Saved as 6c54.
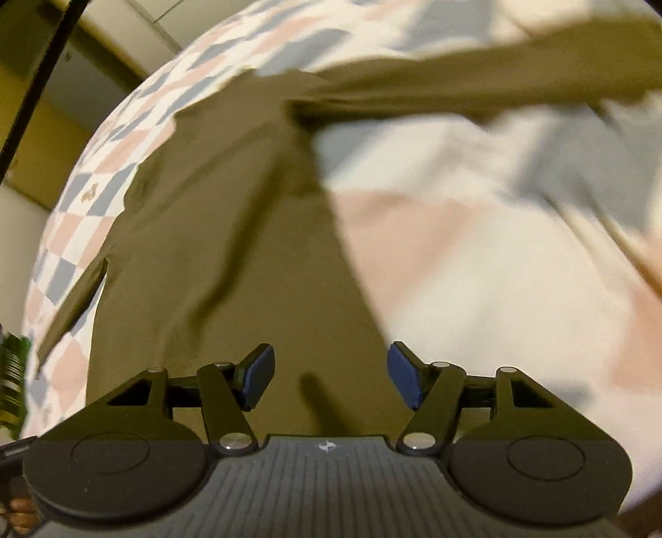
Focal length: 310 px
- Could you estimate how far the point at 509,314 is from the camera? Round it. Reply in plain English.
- The image puts the point at 509,314 at a depth of 0.16 m.
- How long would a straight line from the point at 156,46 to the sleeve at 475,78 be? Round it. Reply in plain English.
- The distance separating the point at 156,46 and the sleeve at 475,78 is roughly 2.17 m.
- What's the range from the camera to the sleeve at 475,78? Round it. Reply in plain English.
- The distance between the lens and the sleeve at 475,78 is 0.21 m.
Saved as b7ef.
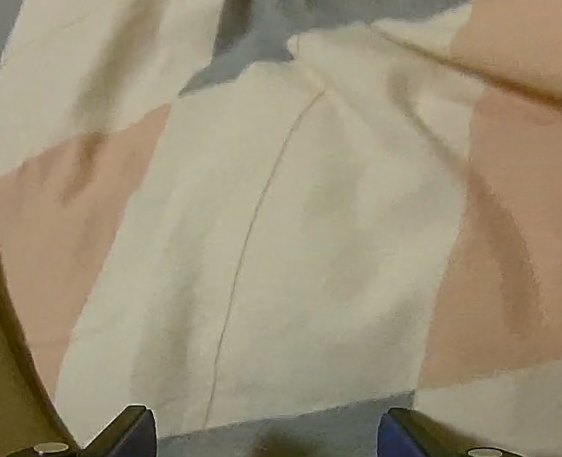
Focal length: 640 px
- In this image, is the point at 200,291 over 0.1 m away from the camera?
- Yep.
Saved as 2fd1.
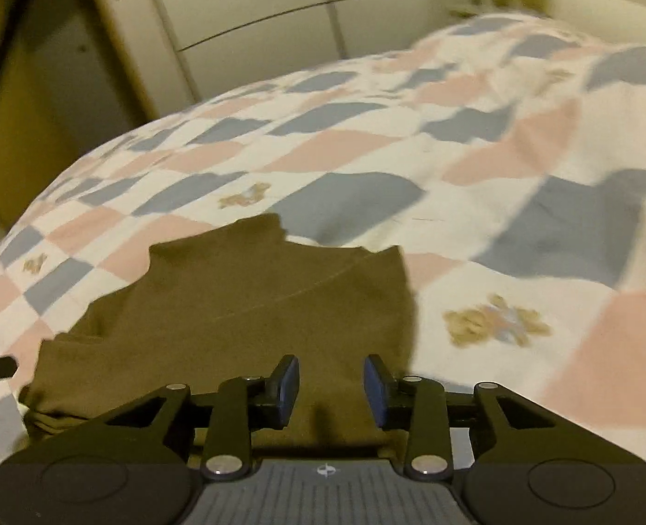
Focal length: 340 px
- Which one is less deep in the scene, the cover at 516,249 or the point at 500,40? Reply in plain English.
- Between the cover at 516,249 and the point at 500,40, the one more in the foreground is the cover at 516,249.
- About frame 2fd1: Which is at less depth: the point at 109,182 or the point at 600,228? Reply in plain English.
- Between the point at 109,182 and the point at 600,228, the one closer to the camera is the point at 600,228.
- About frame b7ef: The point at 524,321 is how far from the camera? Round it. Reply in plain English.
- Seen from the camera, the point at 524,321 lies at a depth of 0.14 m.
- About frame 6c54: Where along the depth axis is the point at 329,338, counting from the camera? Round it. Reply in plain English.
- From the lens, the point at 329,338 is about 0.19 m away.
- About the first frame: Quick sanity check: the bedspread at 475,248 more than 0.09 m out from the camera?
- Yep.
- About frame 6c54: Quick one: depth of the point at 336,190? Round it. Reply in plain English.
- The distance between the lens and the point at 336,190 is 0.24 m.
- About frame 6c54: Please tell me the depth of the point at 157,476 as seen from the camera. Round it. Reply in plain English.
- Along the camera's viewing axis, the point at 157,476 is 0.04 m out.
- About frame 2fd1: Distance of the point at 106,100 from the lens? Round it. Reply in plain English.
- The z-distance from the camera to the point at 106,100 is 2.56 m.
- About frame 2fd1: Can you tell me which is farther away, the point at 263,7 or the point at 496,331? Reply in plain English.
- For the point at 263,7 versus the point at 496,331, the deeper object is the point at 263,7.
